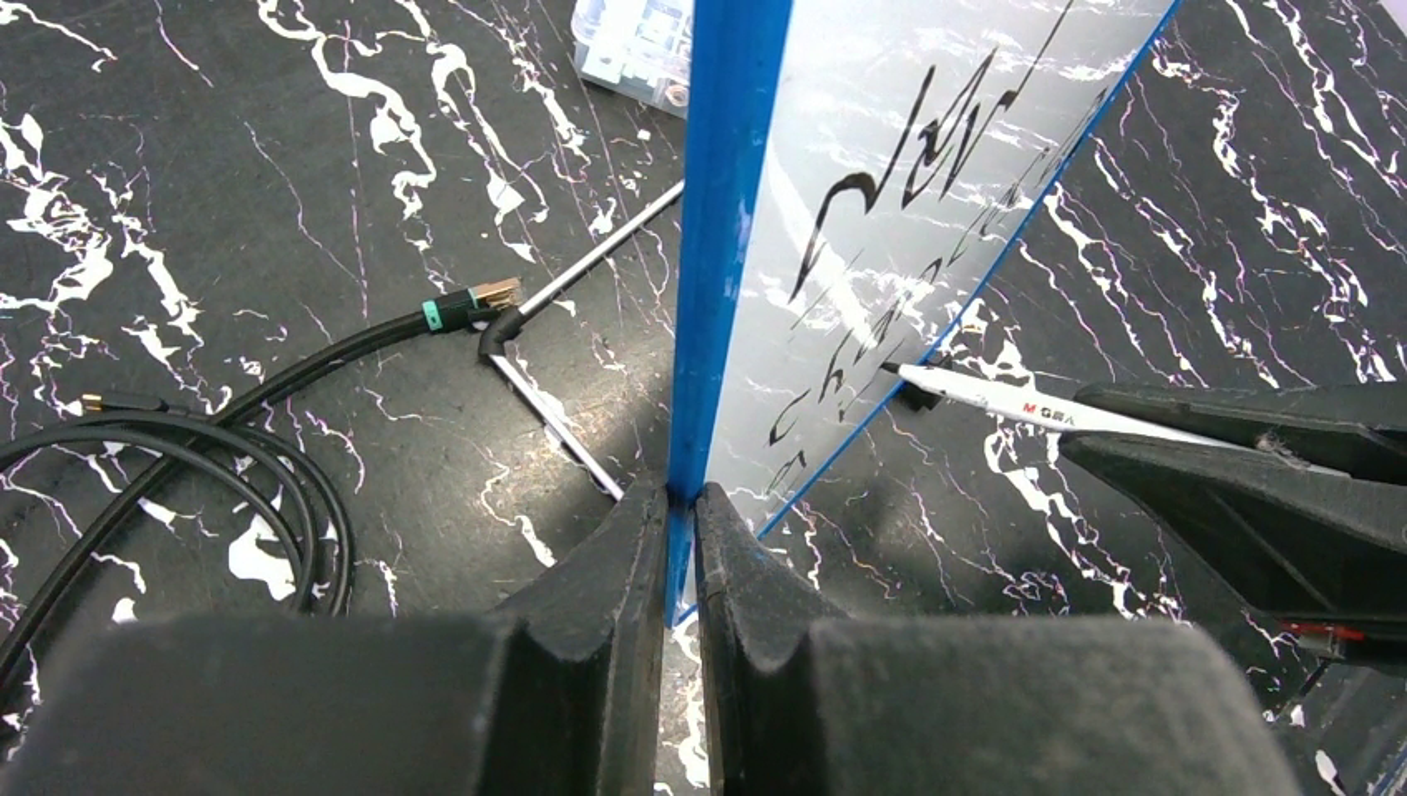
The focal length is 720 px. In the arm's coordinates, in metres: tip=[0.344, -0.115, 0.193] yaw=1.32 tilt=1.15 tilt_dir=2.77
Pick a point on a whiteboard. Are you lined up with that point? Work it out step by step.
Whiteboard: pixel (833, 266)
Spot straight below the gripper: (679, 490)
Error right in the image ≈ 0.012 m
Error up in the image ≈ 0.029 m
Image right, in the arm's axes = (cos(yaw), sin(yaw)) = (cos(1.32), sin(1.32)) = (0.248, 0.969)
Image up, in the arm's axes = (-sin(yaw), cos(yaw)) = (-0.969, 0.248)
Move = error right × image right + error up × image up = 0.012 × (0.248, 0.969) + 0.029 × (-0.969, 0.248) = (-0.025, 0.019) m
Target = tip + move = (0.344, -0.115) + (-0.025, 0.019) = (0.319, -0.096) m
Length of the move = √((-0.025)² + 0.019²) = 0.031 m
Lined up (within 0.02 m)? 0.031 ≥ 0.02, so no
